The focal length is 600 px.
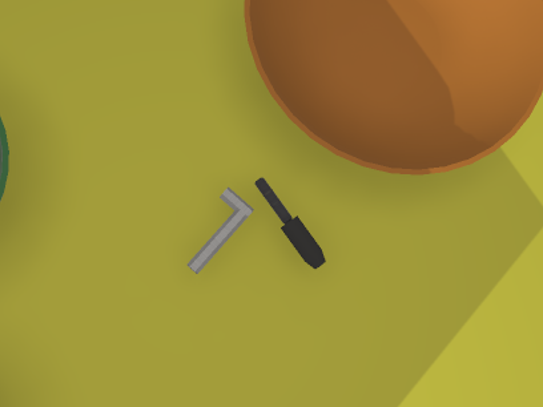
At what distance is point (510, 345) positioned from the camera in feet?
1.184

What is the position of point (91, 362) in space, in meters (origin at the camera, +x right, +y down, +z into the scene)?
(-0.097, 0.085, 0.327)

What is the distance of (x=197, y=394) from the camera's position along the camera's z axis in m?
0.333

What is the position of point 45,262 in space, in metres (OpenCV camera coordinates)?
(-0.123, 0.032, 0.332)

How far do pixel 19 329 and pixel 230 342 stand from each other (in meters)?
0.113

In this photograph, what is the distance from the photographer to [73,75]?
0.348 meters

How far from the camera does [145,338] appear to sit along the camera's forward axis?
1.093ft

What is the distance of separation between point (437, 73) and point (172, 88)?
16.4 cm

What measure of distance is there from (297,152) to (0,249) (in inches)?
6.83

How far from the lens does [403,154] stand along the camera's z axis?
34.4cm

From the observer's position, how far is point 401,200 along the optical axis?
365 millimetres

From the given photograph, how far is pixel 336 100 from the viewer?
36.3 centimetres

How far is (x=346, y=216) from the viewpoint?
35.9 cm

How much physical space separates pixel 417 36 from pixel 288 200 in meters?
0.134
